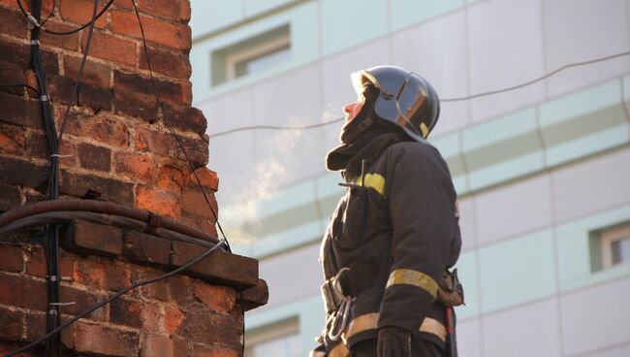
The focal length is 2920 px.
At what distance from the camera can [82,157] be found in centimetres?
954

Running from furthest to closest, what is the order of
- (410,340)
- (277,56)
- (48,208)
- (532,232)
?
1. (277,56)
2. (532,232)
3. (410,340)
4. (48,208)

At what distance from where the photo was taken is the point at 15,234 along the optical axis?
9109 mm

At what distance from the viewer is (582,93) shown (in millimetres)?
34237

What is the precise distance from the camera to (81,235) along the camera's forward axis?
9231 millimetres

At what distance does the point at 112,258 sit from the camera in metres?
9.39

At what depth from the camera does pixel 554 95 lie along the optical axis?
3460cm

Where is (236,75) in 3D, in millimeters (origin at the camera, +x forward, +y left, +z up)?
(40860, 1104, 1442)

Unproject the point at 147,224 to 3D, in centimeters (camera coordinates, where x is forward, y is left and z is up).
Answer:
(950, 54, -15)

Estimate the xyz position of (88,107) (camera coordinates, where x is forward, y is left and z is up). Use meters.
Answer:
(9.67, 0.75, 0.24)

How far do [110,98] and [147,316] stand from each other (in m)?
0.80

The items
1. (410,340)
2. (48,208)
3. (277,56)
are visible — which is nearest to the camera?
(48,208)

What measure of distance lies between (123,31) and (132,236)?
2.83ft

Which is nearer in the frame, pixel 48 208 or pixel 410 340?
pixel 48 208

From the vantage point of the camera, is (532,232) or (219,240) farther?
(532,232)

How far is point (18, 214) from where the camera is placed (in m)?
9.06

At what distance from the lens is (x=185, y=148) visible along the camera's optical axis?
32.8ft

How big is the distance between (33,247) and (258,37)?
30.9 meters

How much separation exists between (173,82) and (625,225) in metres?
23.4

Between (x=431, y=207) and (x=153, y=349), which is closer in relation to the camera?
(x=153, y=349)

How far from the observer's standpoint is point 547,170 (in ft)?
113

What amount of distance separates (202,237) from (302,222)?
27.9 meters

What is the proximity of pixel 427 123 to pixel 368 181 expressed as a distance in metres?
0.82
